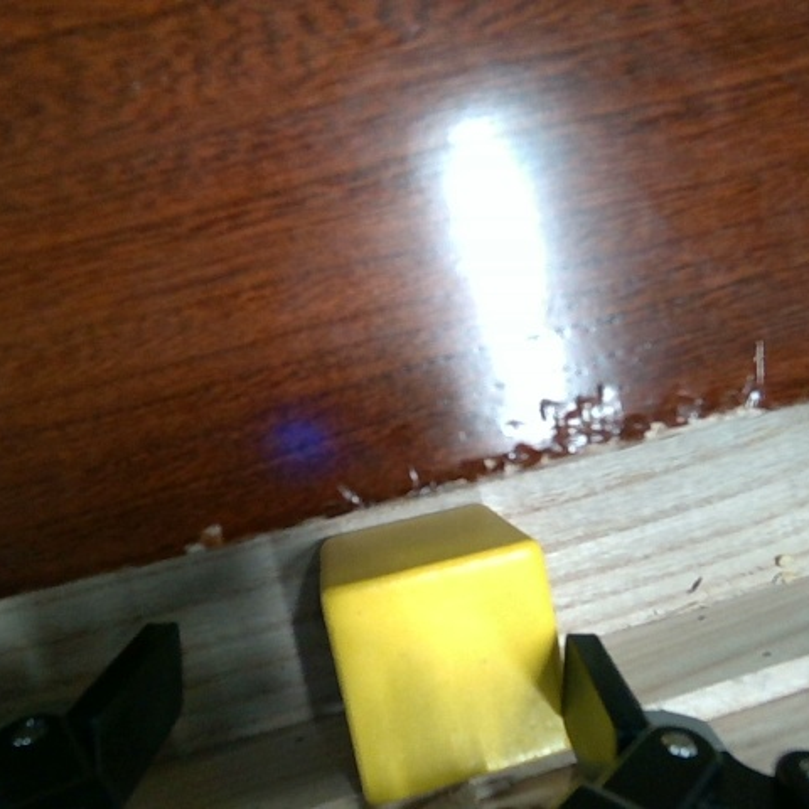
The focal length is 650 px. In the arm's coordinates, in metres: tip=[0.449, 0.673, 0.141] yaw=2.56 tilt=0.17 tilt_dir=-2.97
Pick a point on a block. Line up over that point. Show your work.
Block: pixel (440, 649)
Spot straight below the gripper: (377, 644)
Gap right in the image ~ 0.013 m
Gap up in the image ~ 0.005 m
Image right, in the arm's axes = (cos(yaw), sin(yaw)) = (cos(2.56), sin(2.56)) = (-0.836, 0.549)
Image up, in the arm's axes = (-sin(yaw), cos(yaw)) = (-0.549, -0.836)
Move = gap right * image right + gap up * image up = 0.013 * (-0.836, 0.549) + 0.005 * (-0.549, -0.836) = (-0.014, 0.003) m
Target = tip + move = (0.449, 0.673) + (-0.014, 0.003) = (0.435, 0.676) m
Length of the move = sqrt((-0.014)**2 + 0.003**2) = 0.014 m
Lined up to begin with (within 0.02 m)? 0.014 < 0.02, so yes
